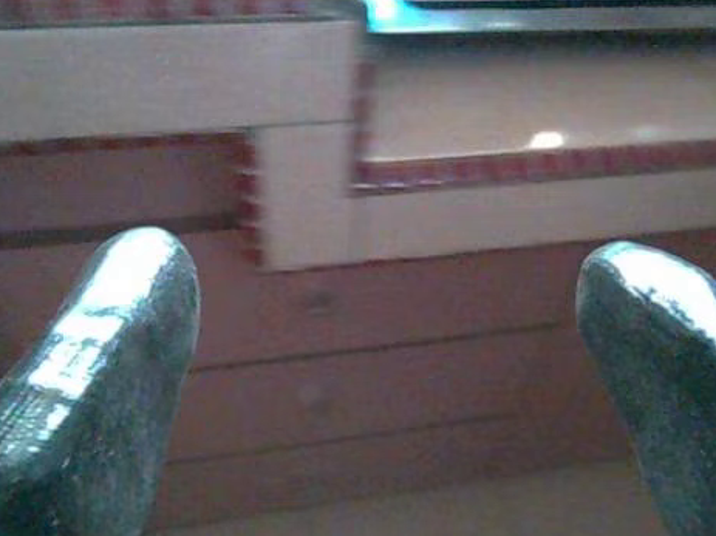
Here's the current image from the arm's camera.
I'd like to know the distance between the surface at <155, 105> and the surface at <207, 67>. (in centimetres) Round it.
3cm
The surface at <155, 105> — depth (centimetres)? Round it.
29cm
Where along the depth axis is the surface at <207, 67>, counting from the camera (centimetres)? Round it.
28cm
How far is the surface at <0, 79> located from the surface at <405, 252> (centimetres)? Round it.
23cm
